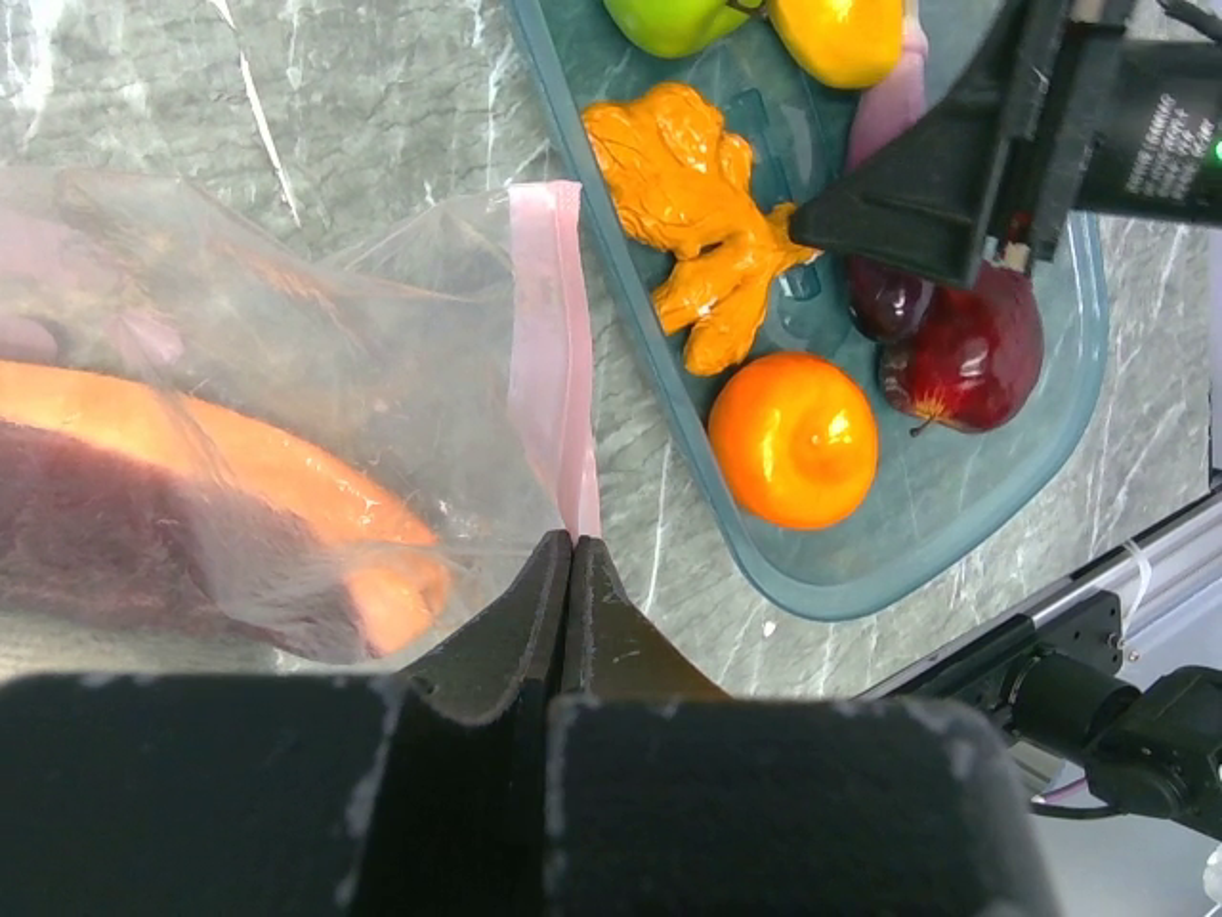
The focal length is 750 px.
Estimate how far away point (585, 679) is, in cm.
7.9
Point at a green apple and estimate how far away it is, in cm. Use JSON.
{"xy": [663, 27], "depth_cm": 29.6}
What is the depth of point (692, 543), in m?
0.390
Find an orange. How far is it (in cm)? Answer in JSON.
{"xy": [791, 421], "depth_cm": 33.1}
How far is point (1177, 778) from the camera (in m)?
0.400
